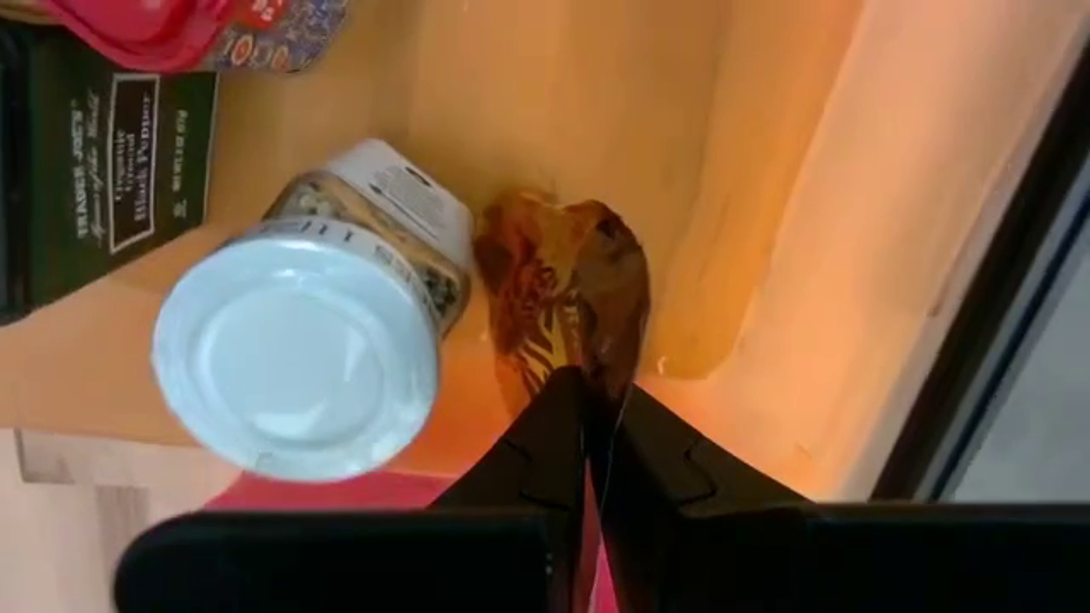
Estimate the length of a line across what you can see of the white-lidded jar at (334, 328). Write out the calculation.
Real span: about 4.2 cm
Endpoints: (251, 231), (421, 428)
Span in pixels = sqrt((421 - 251)^2 + (428 - 231)^2) = 260 px
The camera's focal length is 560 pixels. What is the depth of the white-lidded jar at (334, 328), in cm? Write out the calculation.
Depth = focal length * real span / span in pixels = 560 * 4.2 / 260 = 9.0 cm
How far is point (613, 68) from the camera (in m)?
0.181
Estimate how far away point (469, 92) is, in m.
0.178
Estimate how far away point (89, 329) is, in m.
0.193
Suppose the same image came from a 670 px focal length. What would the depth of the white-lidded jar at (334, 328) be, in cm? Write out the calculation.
Depth = focal length * real span / span in pixels = 670 * 4.2 / 260 = 10.8 cm
